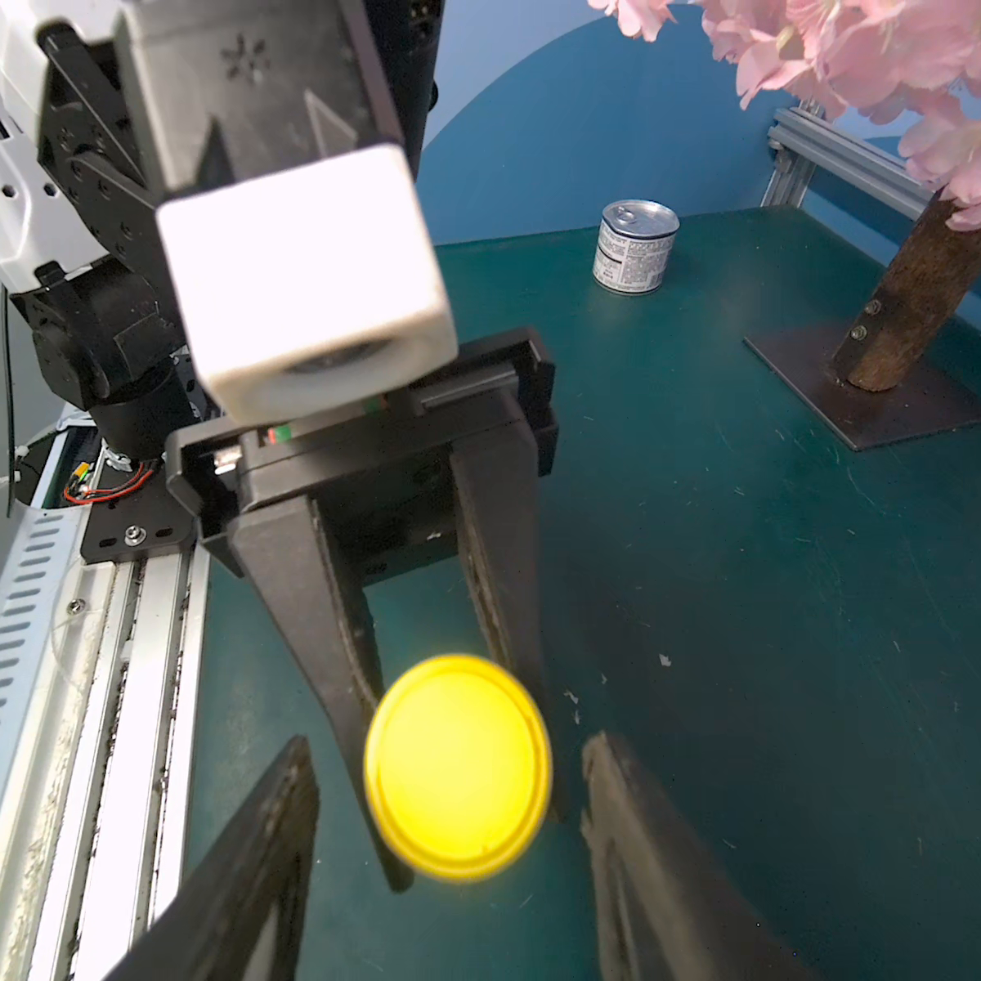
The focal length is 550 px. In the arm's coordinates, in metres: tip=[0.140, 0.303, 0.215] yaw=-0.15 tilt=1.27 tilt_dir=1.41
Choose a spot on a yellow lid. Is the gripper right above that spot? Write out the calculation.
Yellow lid: at (457, 765)
Going straight down, the gripper lands at: (444, 775)
Offset right in the image: about 0.002 m
Offset up in the image: about 0.001 m
Image right, in the arm's axes = (cos(yaw), sin(yaw)) = (cos(-0.15), sin(-0.15)) = (0.989, -0.149)
Image up, in the arm's axes = (-sin(yaw), cos(yaw)) = (0.149, 0.989)
Move = offset right * image right + offset up * image up = 0.002 * (0.989, -0.149) + 0.001 * (0.149, 0.989) = (0.002, 0.001) m
New position = tip + move = (0.140, 0.303) + (0.002, 0.001) = (0.142, 0.304) m
Distance to move = sqrt(0.002^2 + 0.001^2) = 0.002 m
Lined up (within 0.02 m)? 0.002 < 0.02, so yes
